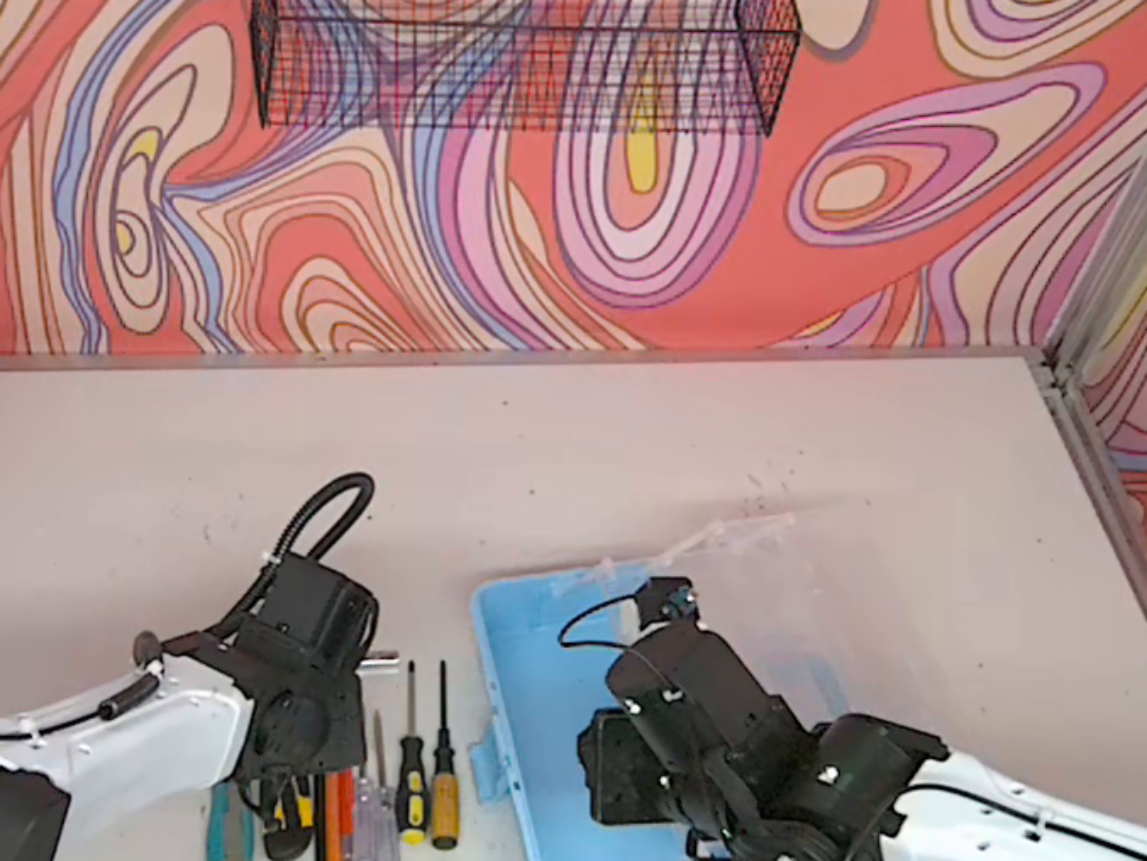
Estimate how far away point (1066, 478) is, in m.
1.16
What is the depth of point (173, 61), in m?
1.04
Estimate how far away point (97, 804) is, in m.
0.56
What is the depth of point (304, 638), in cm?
75.1
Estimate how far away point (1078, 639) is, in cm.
104.6
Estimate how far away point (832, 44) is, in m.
1.04
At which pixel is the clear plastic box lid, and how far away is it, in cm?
(783, 592), 95.8 cm
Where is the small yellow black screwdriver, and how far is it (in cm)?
(412, 749), 95.7 cm
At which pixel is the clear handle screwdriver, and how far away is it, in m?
(378, 811), 0.925 m
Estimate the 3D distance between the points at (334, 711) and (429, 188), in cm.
51.3
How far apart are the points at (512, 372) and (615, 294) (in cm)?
12.9
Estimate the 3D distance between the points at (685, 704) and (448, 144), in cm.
64.0
